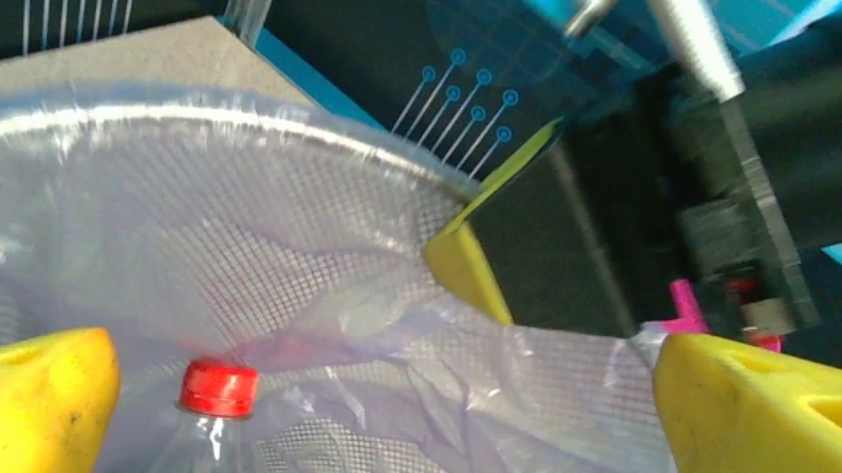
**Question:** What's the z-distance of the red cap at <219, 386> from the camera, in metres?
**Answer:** 0.221

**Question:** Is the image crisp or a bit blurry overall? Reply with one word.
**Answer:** Blurry

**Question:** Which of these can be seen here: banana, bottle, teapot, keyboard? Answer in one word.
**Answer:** Bottle

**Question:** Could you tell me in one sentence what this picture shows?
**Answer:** Yellow gripper fingertips reach over a mesh bin lined with a translucent plastic bag, with a clear red-capped bottle inside and black equipment off to the right.

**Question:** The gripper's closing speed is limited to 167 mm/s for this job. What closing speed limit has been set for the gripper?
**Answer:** The gripper's closing speed is limited to 167 mm/s.

